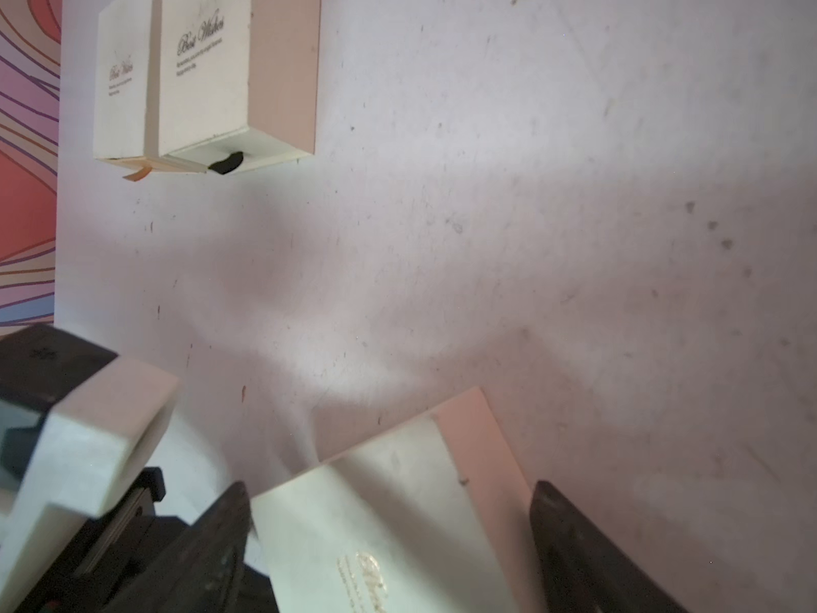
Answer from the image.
How far are you from the box seen at (239, 54)? Measure from the fingertips. Answer in centimetres. A rough figure will do. Tell me briefly.
=> That's about 17cm.
